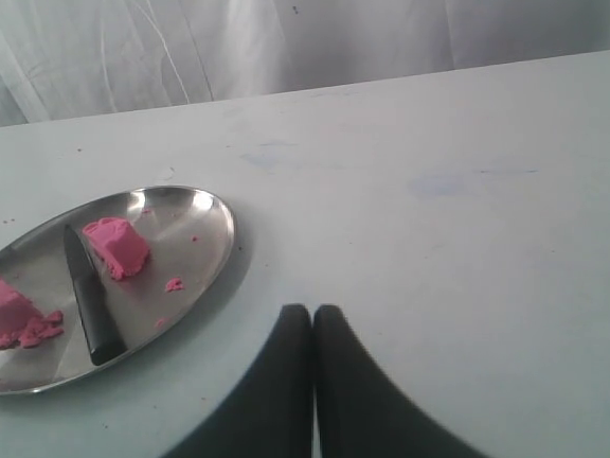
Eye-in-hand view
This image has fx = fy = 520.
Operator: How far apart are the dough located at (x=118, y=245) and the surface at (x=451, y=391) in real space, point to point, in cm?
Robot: 27cm
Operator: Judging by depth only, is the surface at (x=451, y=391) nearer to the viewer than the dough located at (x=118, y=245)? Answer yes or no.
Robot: Yes
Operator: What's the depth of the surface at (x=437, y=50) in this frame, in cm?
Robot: 68cm
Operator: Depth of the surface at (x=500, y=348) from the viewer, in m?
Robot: 0.28m
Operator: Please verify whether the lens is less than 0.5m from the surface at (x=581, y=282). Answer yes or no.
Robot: Yes
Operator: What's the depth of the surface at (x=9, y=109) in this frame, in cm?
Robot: 95cm
